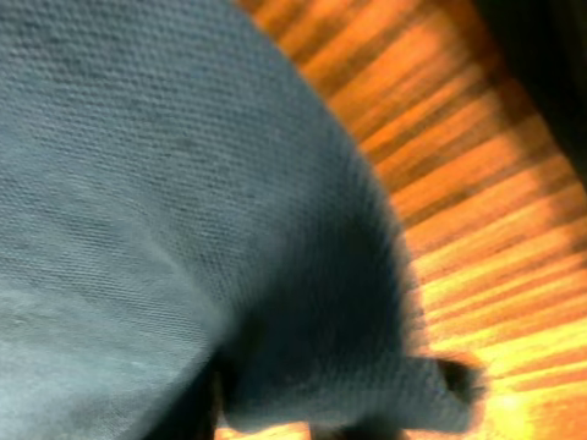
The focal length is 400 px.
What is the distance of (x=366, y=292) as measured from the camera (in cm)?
7.3

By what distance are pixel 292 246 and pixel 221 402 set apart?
42 millimetres

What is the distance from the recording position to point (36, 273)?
0.251 feet

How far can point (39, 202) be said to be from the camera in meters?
0.064

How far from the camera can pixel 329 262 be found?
0.071 meters

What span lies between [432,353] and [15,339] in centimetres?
10.3

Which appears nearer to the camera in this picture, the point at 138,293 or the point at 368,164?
the point at 368,164

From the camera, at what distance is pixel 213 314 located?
8.5cm

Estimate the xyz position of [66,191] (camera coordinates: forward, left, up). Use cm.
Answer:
(6.3, 3.7, 0.5)

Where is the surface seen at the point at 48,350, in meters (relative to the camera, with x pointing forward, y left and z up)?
(0.098, 0.064, -0.034)

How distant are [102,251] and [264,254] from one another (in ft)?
0.103

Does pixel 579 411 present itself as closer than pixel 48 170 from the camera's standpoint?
No

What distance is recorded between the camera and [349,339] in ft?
0.253

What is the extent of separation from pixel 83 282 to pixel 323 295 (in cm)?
4.9

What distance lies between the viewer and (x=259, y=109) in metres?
0.052

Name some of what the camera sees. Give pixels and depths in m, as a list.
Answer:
- blue cloth [122, 208]: 0.065 m

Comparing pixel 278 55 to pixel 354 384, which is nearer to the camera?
pixel 278 55

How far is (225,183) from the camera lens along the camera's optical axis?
61 mm
